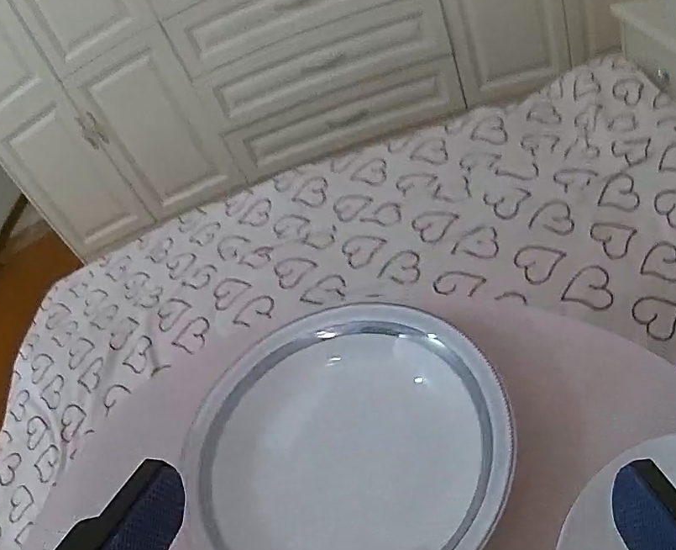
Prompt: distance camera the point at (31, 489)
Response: It's roughly 0.933 m from the lens.

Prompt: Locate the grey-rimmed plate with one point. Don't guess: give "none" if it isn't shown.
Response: (352, 464)

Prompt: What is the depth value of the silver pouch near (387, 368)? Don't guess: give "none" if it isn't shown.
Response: none

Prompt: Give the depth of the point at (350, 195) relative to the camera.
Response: 1.160 m, roughly.

